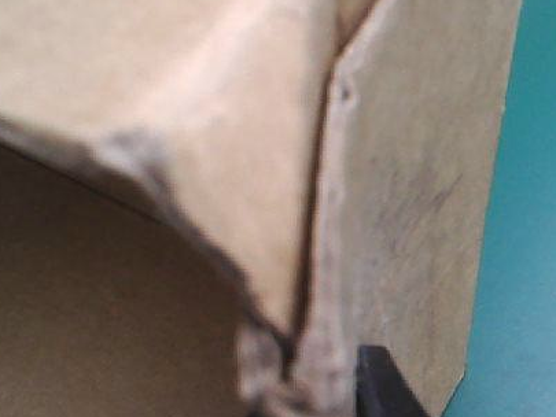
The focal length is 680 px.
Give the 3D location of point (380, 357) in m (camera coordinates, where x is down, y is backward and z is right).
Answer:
(0.025, -0.111, 0.017)

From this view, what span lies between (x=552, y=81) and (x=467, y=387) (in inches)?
5.83

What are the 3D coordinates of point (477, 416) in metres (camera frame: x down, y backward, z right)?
(0.072, -0.230, 0.069)

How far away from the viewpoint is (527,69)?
1.008 feet

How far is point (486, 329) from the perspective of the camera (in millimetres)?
246

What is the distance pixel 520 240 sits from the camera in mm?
262

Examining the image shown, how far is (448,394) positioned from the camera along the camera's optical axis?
22.5 centimetres

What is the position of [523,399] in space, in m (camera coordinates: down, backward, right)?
(0.066, -0.229, 0.085)

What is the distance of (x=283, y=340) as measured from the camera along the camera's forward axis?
8.5 cm

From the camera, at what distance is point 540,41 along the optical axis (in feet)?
1.031

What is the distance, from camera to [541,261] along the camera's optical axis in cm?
25.5

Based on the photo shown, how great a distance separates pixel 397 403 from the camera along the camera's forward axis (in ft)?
0.310

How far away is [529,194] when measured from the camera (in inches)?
10.71
